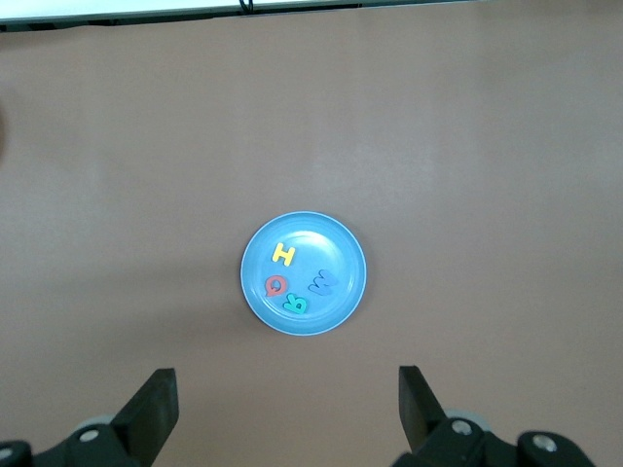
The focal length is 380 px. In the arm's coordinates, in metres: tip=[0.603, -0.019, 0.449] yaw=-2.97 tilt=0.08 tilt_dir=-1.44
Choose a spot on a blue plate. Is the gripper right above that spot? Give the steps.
Blue plate: pixel (304, 262)
Where the gripper would land: (303, 261)
Offset right in the image ≈ 0.001 m
Offset up in the image ≈ -0.001 m
Image right, in the arm's axes = (cos(yaw), sin(yaw)) = (cos(-2.97), sin(-2.97)) = (-0.985, -0.171)
Image up, in the arm's axes = (-sin(yaw), cos(yaw)) = (0.171, -0.985)
Move = offset right * image right + offset up * image up = 0.001 * (-0.985, -0.171) + (-0.001) * (0.171, -0.985) = (-0.001, 0.001) m
Goal = tip + move = (0.603, -0.019) + (-0.001, 0.001) = (0.602, -0.018) m
Length of the move = sqrt((-0.001)^2 + 0.001^2) = 0.001 m
Lined up (within 0.02 m)? 0.001 < 0.02, so yes
